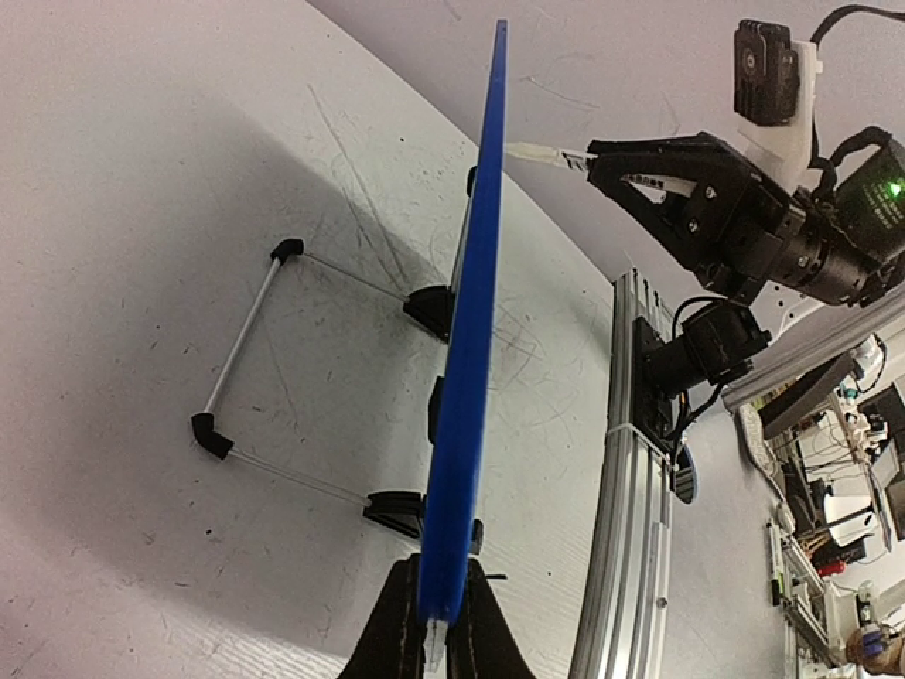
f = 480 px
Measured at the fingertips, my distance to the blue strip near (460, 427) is 4.9 cm.
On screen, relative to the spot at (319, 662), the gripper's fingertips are higher.
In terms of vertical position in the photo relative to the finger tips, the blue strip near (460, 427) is further up.
